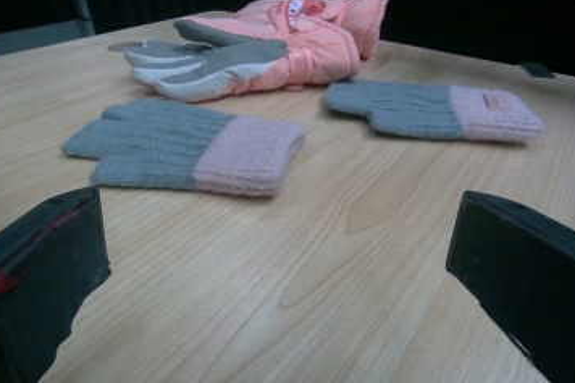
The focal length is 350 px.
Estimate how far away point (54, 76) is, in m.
0.374
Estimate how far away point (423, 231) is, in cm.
18.5
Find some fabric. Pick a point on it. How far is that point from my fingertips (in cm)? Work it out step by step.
Where the fingertips would meet: pixel (273, 212), depth ≈ 11.4 cm
Fabric: pixel (168, 144), depth ≈ 23.6 cm
Forward = object depth - fingertip depth = 23.6 - 11.4 = 12.2 cm
Right of the fingertips ≈ -6.0 cm
Down from the fingertips ≈ -3.8 cm
Total distance = sqrt(forward^2 + right^2 + down^2) = sqrt(12.2^2 + (-6.0)^2 + (-3.8)^2) = 14.1 cm
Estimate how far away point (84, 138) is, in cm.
24.6
